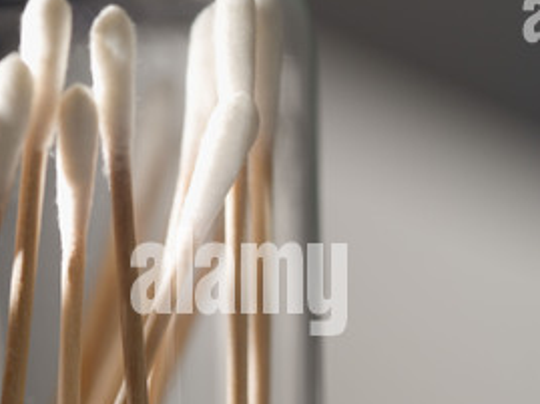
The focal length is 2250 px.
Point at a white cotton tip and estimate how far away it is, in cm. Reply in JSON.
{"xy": [197, 87], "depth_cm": 18.7}
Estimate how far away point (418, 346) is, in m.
0.24
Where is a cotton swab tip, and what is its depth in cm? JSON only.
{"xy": [267, 61], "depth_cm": 18.6}
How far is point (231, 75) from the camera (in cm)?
18.2
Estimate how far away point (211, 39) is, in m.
0.19
